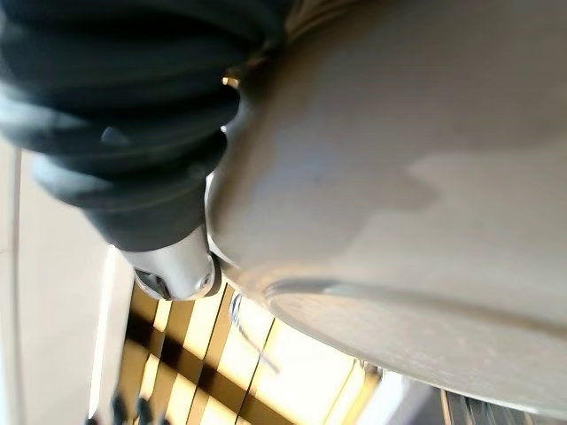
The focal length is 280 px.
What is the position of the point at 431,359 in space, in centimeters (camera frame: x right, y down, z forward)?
(7.2, 5.9, 12.5)

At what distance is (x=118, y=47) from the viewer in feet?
0.155

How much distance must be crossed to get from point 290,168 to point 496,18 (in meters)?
0.054

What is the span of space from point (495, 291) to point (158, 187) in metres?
0.088

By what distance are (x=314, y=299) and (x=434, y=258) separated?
0.042m

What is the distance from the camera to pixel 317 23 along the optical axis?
0.062 m

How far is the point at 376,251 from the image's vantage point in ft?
0.255

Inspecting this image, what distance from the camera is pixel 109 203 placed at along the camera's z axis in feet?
0.223

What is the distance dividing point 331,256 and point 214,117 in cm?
5.1

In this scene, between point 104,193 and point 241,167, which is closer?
point 104,193

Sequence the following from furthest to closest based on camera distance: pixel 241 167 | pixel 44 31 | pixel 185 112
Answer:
pixel 241 167
pixel 185 112
pixel 44 31

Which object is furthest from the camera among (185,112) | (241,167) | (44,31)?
(241,167)

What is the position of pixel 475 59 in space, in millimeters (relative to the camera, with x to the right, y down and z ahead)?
(41, -33, 55)

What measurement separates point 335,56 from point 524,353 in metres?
0.109

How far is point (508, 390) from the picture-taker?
131 millimetres

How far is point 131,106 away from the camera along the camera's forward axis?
56mm

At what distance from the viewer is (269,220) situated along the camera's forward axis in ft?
0.294

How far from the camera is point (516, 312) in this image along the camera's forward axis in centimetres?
7.2

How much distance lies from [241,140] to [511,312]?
8.6 centimetres

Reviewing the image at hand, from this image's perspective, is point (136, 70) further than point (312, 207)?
No

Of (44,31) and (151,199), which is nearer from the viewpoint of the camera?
(44,31)

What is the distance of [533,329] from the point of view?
75 millimetres

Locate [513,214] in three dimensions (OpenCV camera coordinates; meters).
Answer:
(0.057, -0.003, 0.065)
